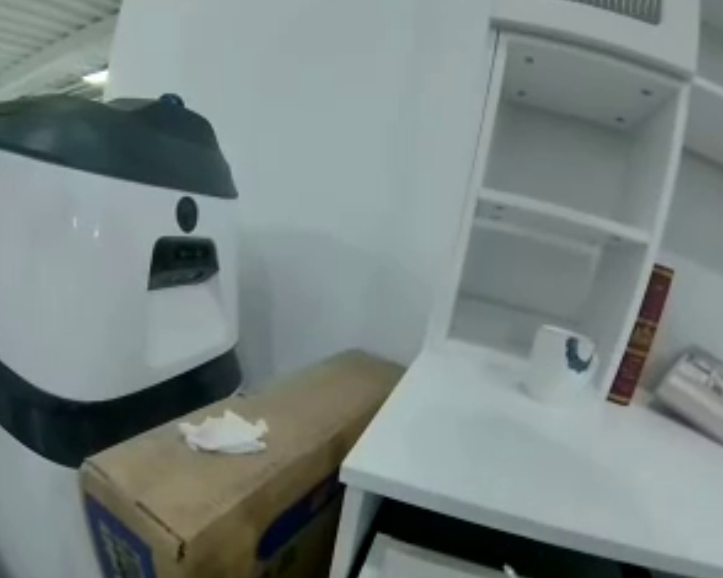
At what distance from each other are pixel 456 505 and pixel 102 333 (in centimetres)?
46.8

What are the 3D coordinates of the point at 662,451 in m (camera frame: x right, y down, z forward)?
(0.375, 0.175, 0.348)

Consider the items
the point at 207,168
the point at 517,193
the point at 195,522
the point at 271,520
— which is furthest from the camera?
the point at 517,193

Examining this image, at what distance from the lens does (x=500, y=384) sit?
0.48 meters

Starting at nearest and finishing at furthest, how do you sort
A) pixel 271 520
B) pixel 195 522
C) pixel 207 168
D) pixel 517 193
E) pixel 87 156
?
pixel 195 522 < pixel 271 520 < pixel 87 156 < pixel 207 168 < pixel 517 193

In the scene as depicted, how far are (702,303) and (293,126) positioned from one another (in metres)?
0.99

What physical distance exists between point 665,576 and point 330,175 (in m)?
0.96

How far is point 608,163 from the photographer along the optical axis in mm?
686

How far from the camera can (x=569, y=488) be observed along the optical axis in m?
0.25

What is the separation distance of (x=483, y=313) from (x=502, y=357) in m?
0.17

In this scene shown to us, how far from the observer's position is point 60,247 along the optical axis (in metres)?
0.39

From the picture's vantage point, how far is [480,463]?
0.878 feet

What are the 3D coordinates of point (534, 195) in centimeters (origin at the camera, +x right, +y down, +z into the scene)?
(34.4, -20.2, 73.8)

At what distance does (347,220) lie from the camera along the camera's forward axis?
0.88 m

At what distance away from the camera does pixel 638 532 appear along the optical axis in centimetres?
19.5

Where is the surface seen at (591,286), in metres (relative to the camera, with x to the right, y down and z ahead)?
(0.466, -0.027, 0.703)

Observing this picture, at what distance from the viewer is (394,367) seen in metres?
0.78

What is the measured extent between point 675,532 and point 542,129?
744 mm

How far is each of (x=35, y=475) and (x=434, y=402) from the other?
535 millimetres

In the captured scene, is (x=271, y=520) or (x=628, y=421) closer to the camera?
(x=271, y=520)

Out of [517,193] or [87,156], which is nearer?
[87,156]

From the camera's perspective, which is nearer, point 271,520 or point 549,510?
point 549,510

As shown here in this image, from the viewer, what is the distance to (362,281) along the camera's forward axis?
879 mm
